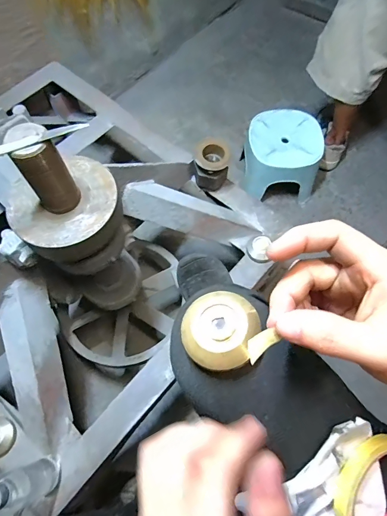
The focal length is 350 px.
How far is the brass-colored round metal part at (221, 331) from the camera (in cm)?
26.3
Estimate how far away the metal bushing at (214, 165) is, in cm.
78.5
